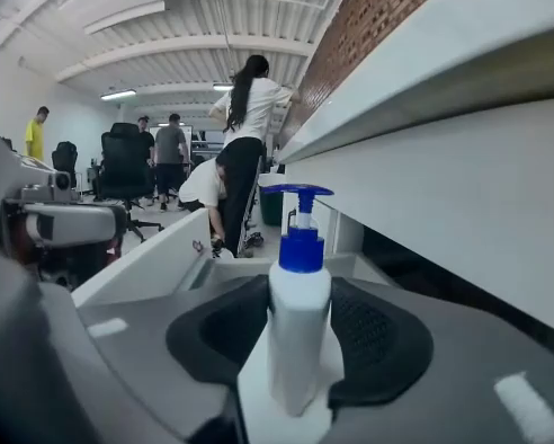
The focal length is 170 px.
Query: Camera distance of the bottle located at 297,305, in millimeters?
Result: 89mm
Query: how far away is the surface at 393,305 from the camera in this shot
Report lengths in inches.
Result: 2.3in
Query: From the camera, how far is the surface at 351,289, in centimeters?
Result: 8.0cm
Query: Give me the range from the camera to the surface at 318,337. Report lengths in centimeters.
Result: 9.7cm
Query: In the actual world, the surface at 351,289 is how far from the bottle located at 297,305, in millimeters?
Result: 30mm
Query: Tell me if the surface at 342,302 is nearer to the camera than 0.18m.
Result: yep
